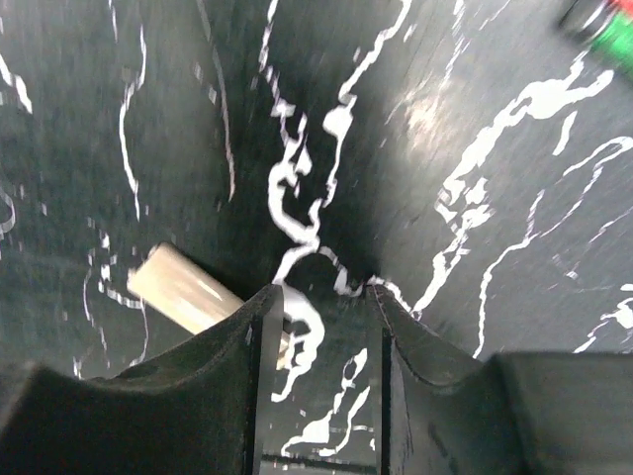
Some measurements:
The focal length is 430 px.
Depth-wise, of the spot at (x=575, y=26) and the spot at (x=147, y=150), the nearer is the spot at (x=575, y=26).
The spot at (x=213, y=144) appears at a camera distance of 0.120 m.
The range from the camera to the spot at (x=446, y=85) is 0.109 m.
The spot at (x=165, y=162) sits 0.123 m from the camera.
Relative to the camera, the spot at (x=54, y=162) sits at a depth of 0.124 m.
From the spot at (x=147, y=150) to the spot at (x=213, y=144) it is 0.018 m.
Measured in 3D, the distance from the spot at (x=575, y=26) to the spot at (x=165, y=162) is 0.111 m.
